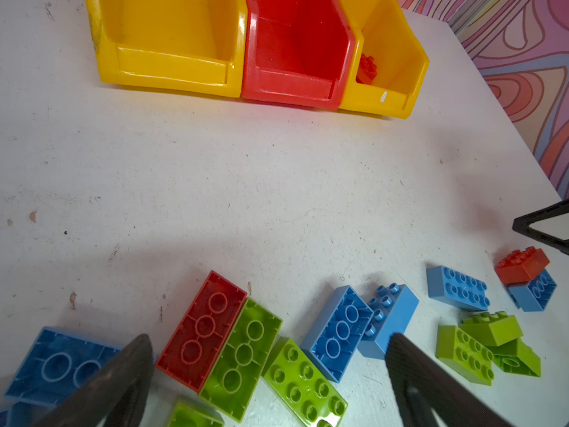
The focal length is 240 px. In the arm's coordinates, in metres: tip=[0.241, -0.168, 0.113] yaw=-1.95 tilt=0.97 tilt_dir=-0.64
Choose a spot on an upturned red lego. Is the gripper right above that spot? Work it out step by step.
Upturned red lego: pixel (202, 331)
Spot straight below the gripper: (223, 346)
Gap right in the image ~ -0.014 m
Gap up in the image ~ 0.008 m
Image right, in the arm's axes = (cos(yaw), sin(yaw)) = (cos(-1.95), sin(-1.95)) = (-0.370, -0.929)
Image up, in the arm's axes = (-sin(yaw), cos(yaw)) = (0.929, -0.370)
Move = gap right * image right + gap up * image up = -0.014 * (-0.370, -0.929) + 0.008 * (0.929, -0.370) = (0.013, 0.010) m
Goal = tip + move = (0.241, -0.168) + (0.013, 0.010) = (0.254, -0.158) m
Length of the move = sqrt(0.013**2 + 0.010**2) = 0.016 m
Lined up (within 0.02 m)? 0.016 < 0.02, so yes
